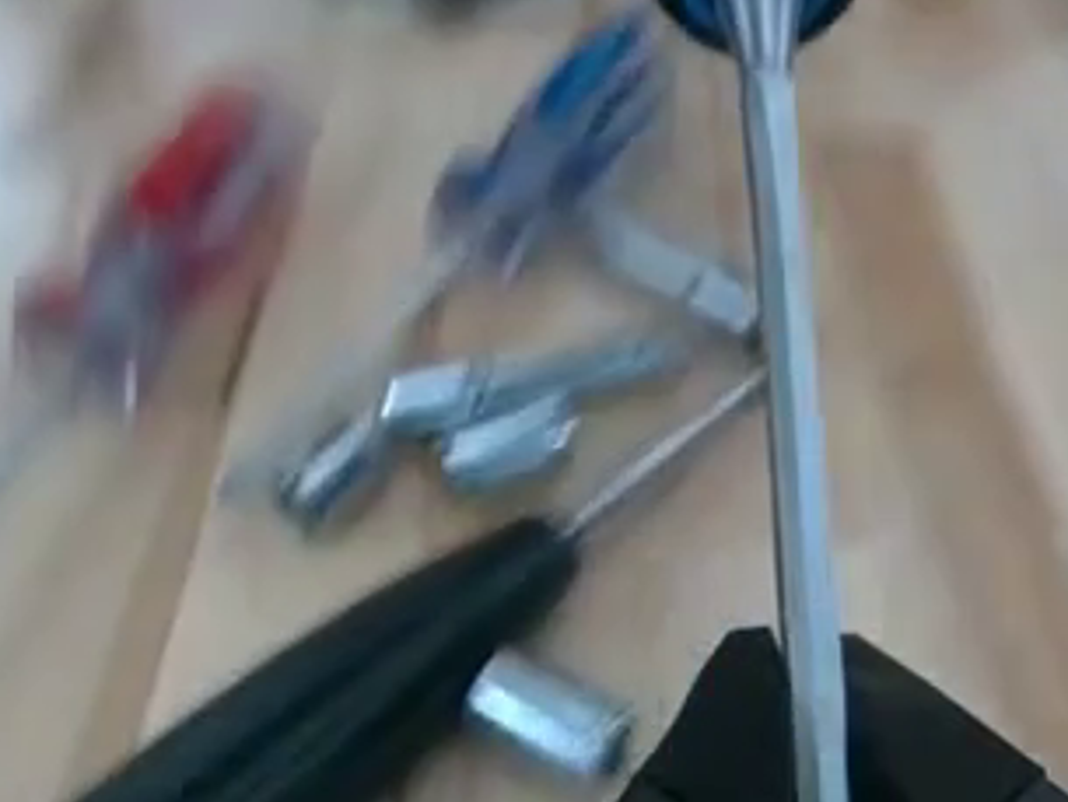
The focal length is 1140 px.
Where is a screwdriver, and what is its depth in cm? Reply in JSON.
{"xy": [246, 786], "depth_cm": 16.9}
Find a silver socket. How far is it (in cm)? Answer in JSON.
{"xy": [534, 709], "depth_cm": 19.7}
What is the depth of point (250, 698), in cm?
17.8
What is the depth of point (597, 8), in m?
0.393
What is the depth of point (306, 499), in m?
0.224
